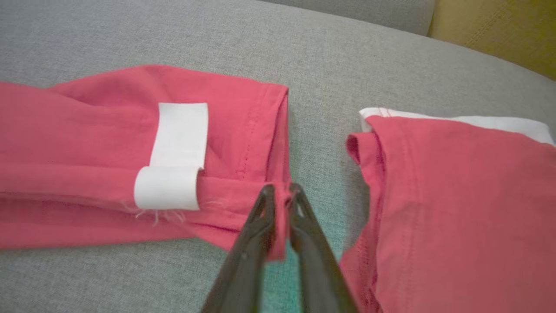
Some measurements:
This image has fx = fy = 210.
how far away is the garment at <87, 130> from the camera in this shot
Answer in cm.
11.5
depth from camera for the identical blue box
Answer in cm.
Can't see any identical blue box.
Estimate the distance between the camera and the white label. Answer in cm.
10.8
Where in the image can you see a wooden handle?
No wooden handle in view.
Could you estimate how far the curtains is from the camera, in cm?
Not found.
